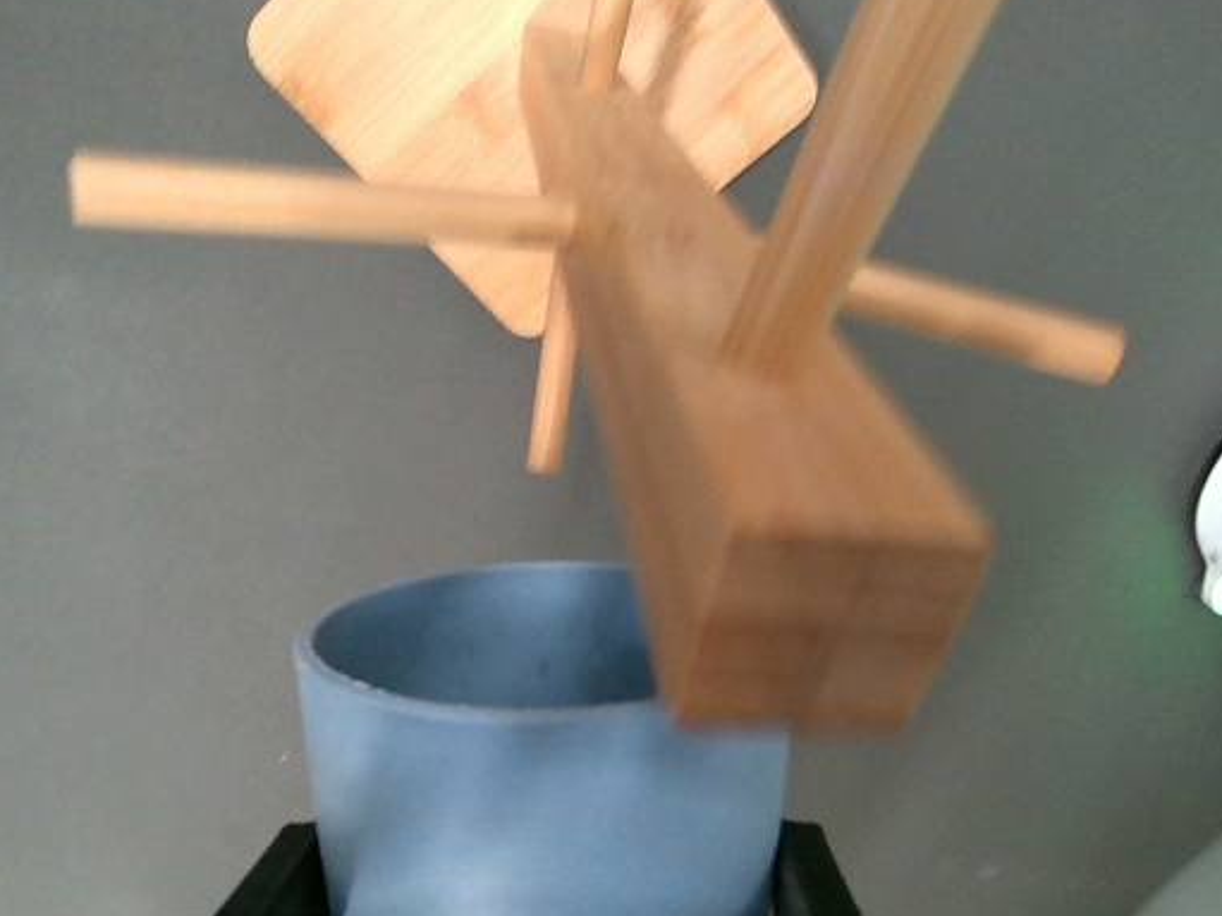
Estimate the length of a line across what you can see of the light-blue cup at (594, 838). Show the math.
Physical size ≈ 6.5 cm
Edges: (321, 838), (776, 838)
Size in pixels = 776 - 321 = 455 px
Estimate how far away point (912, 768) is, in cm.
62.9
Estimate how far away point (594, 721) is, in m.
0.109
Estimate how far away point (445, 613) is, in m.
0.182
